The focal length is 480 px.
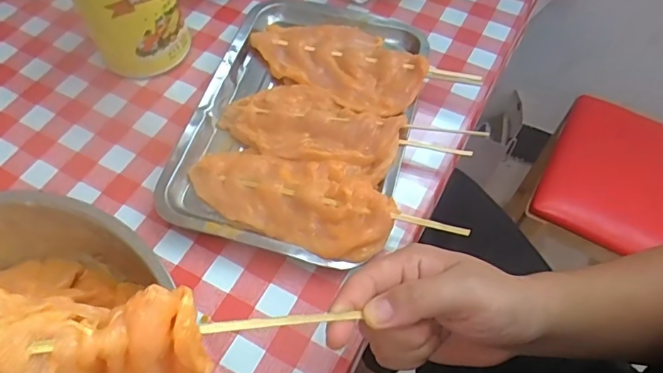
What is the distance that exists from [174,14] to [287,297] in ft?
1.01

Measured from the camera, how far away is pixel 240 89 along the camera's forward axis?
0.50 m

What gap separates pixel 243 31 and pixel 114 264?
288 millimetres

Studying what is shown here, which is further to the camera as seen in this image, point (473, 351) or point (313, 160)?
point (313, 160)

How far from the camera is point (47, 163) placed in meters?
0.46

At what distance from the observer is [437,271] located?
0.988 feet

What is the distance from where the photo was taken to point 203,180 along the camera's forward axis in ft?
1.43

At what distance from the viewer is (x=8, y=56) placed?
0.54m

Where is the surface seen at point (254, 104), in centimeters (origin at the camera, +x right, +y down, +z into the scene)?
(-7.5, -7.9, 47.2)

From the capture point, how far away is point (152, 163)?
1.527ft

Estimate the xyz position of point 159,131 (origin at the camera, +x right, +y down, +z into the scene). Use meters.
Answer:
(-0.173, -0.055, 0.485)

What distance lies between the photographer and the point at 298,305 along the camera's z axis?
38.8 centimetres

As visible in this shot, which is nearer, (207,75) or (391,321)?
(391,321)

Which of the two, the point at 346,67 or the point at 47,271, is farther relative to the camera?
the point at 346,67

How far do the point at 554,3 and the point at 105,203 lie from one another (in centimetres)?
70.7

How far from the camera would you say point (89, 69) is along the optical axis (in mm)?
527

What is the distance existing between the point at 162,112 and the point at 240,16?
6.04 inches

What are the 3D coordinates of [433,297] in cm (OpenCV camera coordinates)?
(5.9, 6.4, 27.8)

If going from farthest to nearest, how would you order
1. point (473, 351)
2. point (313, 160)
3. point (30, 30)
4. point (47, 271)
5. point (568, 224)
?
point (568, 224) → point (30, 30) → point (313, 160) → point (47, 271) → point (473, 351)

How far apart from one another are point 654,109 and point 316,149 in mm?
816

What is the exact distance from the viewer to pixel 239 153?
0.46 m

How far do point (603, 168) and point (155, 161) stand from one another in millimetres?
745

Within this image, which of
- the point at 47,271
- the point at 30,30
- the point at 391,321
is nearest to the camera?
the point at 391,321
